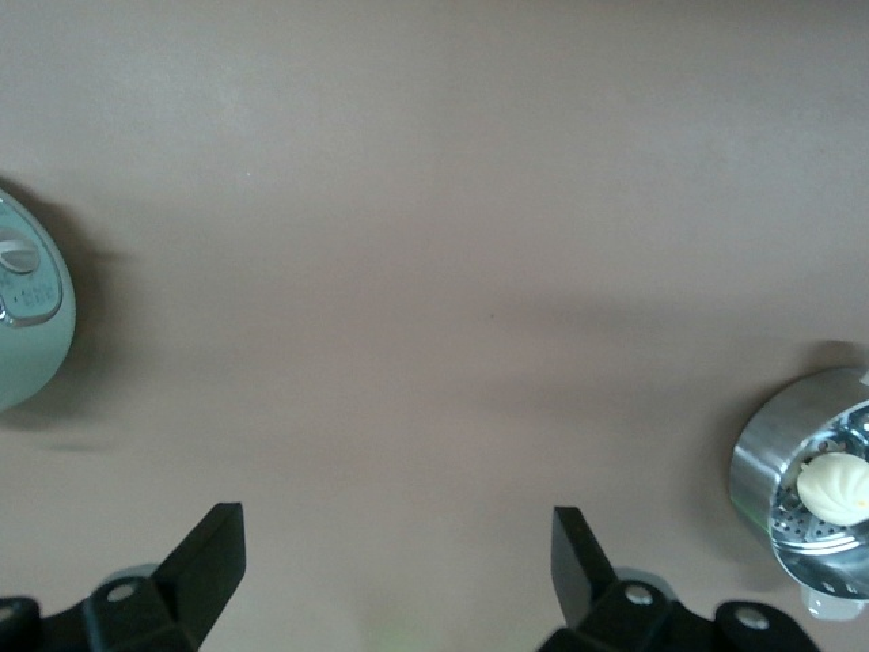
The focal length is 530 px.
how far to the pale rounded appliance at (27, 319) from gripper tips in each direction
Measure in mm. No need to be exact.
336 to the left; 34 up; 288 forward
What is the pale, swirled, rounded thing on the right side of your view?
It looks like a steamed bun with a pleated top.
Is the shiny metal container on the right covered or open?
Open.
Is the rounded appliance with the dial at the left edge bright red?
No, it's pale mint green.
